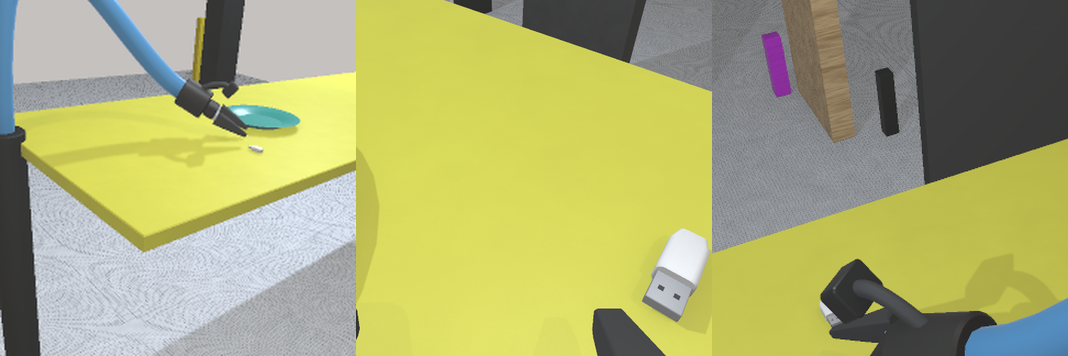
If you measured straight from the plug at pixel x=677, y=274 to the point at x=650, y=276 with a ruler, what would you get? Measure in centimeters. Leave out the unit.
1.2

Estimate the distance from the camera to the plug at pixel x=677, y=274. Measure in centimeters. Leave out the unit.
11.8

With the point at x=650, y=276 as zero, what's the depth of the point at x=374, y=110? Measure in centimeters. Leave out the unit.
6.6

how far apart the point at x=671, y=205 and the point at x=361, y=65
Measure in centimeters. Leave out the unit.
21.4

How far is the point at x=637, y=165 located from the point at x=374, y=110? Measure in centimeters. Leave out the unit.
14.7

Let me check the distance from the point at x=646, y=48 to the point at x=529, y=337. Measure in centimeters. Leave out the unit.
277.1

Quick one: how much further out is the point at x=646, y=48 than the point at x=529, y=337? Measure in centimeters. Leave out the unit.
245.5

